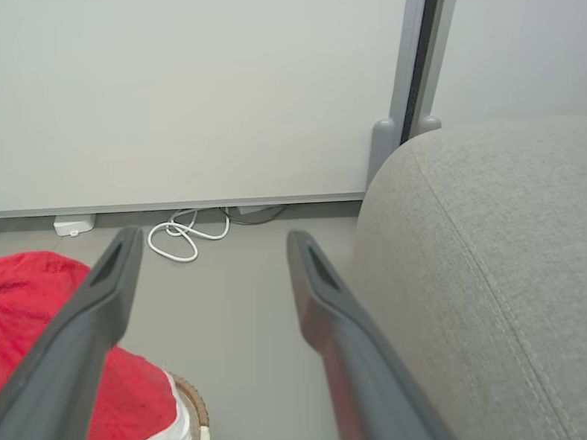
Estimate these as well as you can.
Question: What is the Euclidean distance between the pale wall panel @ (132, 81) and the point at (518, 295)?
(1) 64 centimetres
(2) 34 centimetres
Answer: 1

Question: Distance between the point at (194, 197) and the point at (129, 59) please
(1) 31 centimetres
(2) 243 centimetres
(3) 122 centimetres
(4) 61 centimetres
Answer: 1

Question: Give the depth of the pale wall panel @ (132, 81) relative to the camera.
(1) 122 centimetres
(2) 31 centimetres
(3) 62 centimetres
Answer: 3

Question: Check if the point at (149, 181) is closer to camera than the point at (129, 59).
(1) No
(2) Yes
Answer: 1

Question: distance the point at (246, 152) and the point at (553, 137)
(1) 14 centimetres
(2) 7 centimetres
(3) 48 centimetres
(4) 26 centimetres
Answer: 3

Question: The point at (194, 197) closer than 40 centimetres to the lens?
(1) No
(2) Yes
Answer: 1

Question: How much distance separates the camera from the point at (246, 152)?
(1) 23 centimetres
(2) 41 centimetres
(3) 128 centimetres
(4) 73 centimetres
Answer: 4

